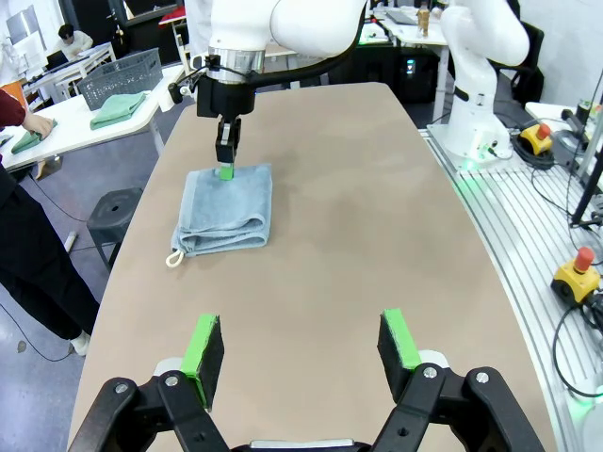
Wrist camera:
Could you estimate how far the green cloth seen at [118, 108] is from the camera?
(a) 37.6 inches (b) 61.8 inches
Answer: a
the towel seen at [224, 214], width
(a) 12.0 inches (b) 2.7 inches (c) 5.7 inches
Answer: c
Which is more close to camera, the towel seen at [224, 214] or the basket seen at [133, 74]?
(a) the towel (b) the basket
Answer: a
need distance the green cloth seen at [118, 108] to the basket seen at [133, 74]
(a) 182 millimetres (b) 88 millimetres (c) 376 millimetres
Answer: a
